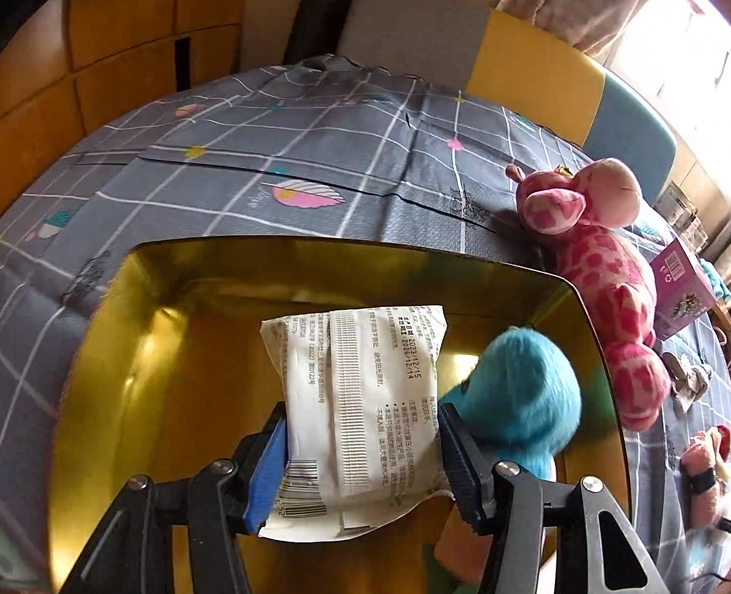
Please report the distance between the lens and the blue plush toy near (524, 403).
Approx. 9cm.
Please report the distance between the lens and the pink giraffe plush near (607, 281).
Approx. 16cm.
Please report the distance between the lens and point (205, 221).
Approx. 23cm.
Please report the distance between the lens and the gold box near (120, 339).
Approx. 13cm.
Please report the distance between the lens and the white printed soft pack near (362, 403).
Approx. 10cm.
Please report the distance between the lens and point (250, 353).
Approx. 16cm.
